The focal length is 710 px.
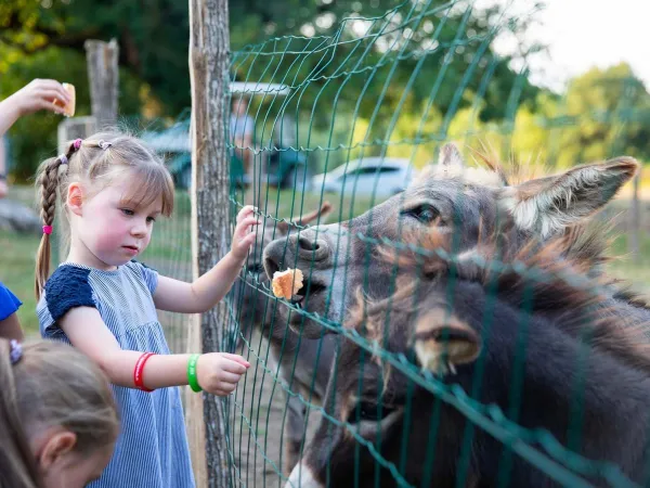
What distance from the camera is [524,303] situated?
76.7 inches

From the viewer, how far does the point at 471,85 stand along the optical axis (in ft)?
52.6

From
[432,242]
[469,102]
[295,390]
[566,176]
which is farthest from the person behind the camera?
[469,102]

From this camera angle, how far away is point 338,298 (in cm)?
311

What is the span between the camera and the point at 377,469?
1847mm

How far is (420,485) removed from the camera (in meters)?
2.02

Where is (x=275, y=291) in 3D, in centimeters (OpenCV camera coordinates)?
(-18, 17, 263)

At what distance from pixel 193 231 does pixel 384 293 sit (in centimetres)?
115

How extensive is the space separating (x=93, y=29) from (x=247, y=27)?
656cm

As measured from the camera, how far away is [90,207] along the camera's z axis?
2.44 metres

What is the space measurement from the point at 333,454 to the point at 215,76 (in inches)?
78.6

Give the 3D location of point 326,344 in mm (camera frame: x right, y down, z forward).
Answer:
(10, 632, 4473)

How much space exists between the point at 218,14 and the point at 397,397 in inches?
85.8

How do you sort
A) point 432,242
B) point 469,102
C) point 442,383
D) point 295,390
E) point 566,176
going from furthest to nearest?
point 469,102 → point 295,390 → point 566,176 → point 432,242 → point 442,383

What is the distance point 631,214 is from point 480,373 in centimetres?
1189

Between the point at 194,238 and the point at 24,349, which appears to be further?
the point at 194,238

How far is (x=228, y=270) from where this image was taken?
9.09 ft

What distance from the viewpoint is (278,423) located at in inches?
232

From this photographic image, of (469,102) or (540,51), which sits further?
(469,102)

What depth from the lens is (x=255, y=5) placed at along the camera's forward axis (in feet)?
57.5

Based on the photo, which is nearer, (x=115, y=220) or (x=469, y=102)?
(x=115, y=220)

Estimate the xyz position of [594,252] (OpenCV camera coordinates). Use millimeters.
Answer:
(1369, 41, 3605)

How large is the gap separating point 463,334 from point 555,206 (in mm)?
2033
